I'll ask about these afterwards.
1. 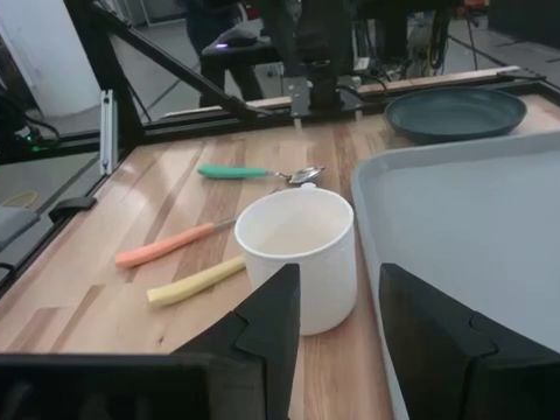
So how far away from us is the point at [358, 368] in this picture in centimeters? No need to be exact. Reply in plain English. Close to 27 cm.
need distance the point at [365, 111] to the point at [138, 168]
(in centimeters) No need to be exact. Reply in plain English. Straight line: 40 cm.
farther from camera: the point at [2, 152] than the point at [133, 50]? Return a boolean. True
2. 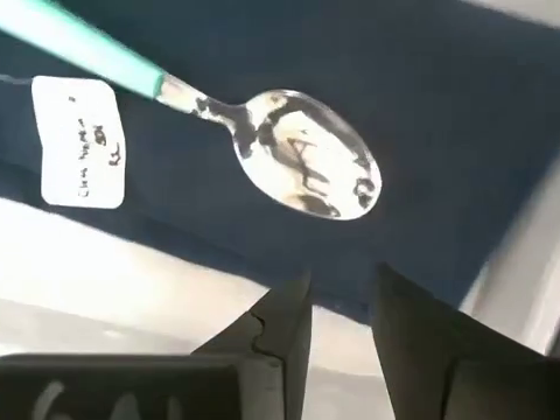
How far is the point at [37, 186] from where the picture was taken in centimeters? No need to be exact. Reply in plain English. I'd estimate 17 cm.
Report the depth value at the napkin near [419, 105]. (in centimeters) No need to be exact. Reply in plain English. 12 cm or so.
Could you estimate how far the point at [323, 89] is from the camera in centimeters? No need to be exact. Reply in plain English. Depth: 13 cm.
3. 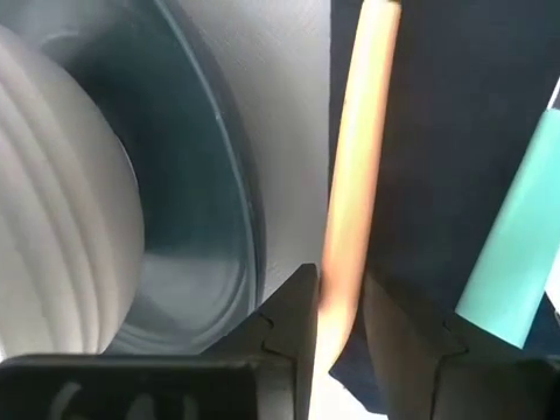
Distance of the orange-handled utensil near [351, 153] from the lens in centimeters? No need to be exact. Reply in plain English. 9 cm from the camera.
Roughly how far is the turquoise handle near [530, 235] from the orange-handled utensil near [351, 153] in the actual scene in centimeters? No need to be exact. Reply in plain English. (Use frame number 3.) Somewhere around 4 cm.
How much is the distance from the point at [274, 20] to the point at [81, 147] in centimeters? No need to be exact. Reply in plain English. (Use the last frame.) They're about 7 cm apart.
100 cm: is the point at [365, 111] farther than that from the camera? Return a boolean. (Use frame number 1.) False
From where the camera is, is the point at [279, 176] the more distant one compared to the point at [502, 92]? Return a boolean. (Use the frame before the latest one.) True
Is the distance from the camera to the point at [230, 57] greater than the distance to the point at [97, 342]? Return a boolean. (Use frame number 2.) False
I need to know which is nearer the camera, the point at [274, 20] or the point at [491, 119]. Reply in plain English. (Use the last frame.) The point at [491, 119], it seems.
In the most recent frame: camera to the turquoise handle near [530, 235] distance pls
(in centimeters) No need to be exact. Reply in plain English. Roughly 8 cm.
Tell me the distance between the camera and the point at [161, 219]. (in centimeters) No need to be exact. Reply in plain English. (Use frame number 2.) 16 cm, roughly.
